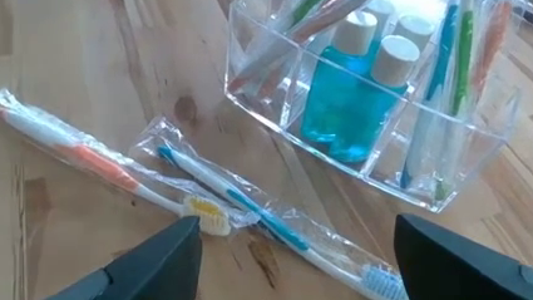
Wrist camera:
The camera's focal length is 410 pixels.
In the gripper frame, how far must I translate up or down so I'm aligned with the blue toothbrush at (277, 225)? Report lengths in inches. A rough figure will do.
Down: 3 inches.
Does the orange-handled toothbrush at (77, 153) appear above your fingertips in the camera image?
Yes.
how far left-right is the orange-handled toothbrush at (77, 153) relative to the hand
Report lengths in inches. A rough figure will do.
Left: 5 inches.
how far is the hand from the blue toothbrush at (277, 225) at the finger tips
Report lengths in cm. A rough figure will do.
14 centimeters.
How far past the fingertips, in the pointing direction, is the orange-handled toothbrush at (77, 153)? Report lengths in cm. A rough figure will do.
15 centimeters.
